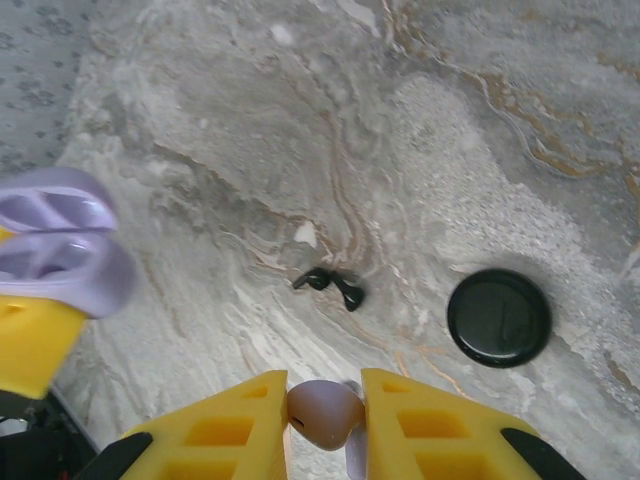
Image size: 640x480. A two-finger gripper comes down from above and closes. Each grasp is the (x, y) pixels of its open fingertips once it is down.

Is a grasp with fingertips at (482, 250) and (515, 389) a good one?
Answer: Yes

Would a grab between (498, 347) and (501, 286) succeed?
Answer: No

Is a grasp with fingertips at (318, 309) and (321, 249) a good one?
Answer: Yes

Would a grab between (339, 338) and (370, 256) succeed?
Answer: Yes

